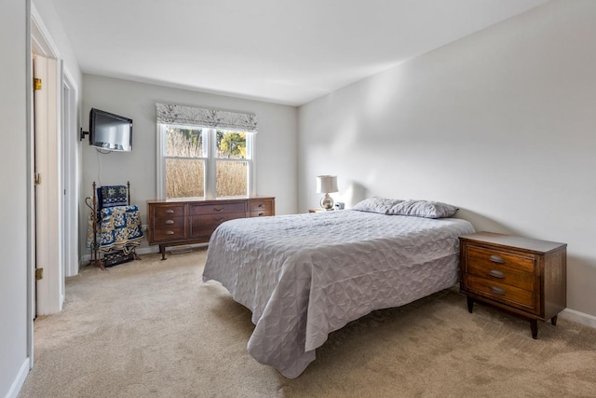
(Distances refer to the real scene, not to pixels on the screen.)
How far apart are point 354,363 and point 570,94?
2.59 m

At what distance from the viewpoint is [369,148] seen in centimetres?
407

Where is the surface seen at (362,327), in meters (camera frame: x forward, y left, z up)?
(2.12, -0.48, -0.95)

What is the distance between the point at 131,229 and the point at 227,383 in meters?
2.95

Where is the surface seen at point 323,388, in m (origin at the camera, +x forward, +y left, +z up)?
(1.49, -0.13, -0.98)

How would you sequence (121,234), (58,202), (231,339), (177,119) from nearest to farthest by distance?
(231,339) → (58,202) → (121,234) → (177,119)

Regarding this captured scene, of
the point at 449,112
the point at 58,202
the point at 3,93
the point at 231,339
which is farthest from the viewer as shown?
the point at 449,112

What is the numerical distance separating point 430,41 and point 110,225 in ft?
13.9

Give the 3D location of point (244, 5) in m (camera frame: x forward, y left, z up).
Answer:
(2.38, 0.45, 1.61)

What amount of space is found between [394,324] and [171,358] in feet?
5.11

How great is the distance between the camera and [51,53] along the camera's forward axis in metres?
2.27

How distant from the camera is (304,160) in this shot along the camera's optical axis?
5457mm

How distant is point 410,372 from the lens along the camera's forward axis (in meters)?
1.61

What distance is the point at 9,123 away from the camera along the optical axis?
1406 millimetres

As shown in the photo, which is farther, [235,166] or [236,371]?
[235,166]

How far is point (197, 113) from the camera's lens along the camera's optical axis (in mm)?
4547

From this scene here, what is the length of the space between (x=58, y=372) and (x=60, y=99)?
6.96ft

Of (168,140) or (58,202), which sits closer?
(58,202)

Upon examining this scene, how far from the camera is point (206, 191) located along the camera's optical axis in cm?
477

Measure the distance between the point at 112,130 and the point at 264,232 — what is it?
2.82m

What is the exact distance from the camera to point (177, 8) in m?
2.43

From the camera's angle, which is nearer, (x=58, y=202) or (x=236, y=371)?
(x=236, y=371)

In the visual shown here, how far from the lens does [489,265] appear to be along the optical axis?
223 cm
